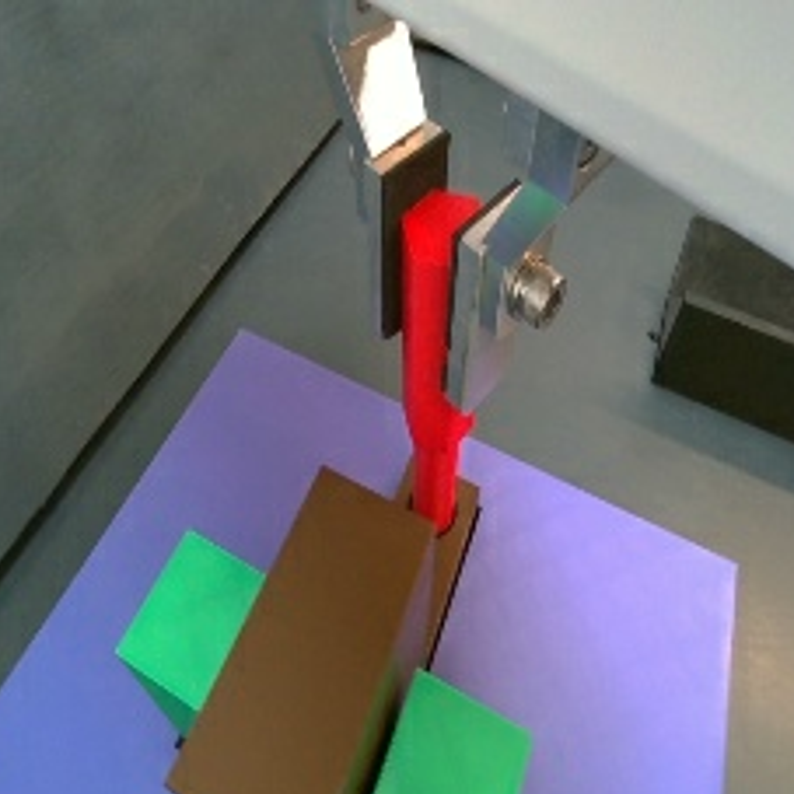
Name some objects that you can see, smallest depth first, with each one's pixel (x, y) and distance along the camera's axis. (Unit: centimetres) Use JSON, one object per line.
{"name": "green block", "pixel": [197, 606], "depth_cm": 14.2}
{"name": "brown block", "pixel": [449, 550], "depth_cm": 20.4}

